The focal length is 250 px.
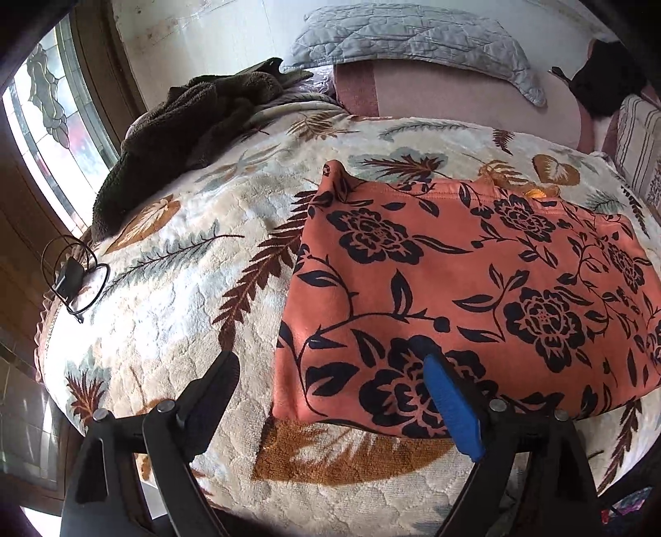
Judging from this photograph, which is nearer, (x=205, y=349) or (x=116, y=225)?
(x=205, y=349)

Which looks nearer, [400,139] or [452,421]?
[452,421]

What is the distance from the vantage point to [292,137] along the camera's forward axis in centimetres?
39.6

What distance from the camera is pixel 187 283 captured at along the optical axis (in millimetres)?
223

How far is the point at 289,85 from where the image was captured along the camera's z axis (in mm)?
538

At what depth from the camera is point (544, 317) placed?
0.426ft

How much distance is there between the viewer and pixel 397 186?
0.250m

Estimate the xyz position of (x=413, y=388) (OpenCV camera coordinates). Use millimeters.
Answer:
(44, 54, 119)

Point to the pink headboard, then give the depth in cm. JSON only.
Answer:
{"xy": [454, 91], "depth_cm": 41.5}

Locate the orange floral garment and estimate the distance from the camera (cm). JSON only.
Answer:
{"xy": [454, 281], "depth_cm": 16.1}

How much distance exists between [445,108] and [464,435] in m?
0.658

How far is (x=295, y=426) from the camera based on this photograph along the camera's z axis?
142 mm

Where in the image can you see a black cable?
(74, 276)

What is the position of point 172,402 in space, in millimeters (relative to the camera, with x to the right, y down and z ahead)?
(-55, 41, 69)

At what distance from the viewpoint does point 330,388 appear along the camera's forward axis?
12.4 centimetres

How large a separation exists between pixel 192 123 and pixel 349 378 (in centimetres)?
53.8

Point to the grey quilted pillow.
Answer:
(413,37)

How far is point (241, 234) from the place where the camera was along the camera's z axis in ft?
0.816

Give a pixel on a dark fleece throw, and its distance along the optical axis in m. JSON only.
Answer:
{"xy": [173, 136], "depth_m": 0.364}

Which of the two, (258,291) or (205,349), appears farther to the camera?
(258,291)

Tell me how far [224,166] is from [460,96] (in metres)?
0.555

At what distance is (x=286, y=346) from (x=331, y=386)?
0.038 meters
